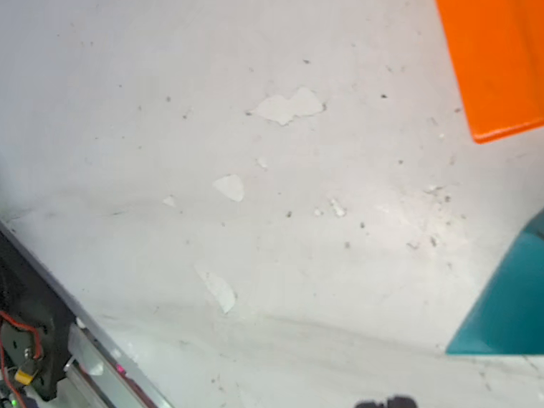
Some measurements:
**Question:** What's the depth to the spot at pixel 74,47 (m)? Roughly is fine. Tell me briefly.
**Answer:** Maybe 0.29 m.

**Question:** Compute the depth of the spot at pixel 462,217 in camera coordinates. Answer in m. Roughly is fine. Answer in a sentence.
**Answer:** I'd say 0.14 m.

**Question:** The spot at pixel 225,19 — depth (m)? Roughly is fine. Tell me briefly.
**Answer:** Estimated at 0.20 m.

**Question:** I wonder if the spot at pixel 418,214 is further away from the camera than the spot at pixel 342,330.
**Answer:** No.

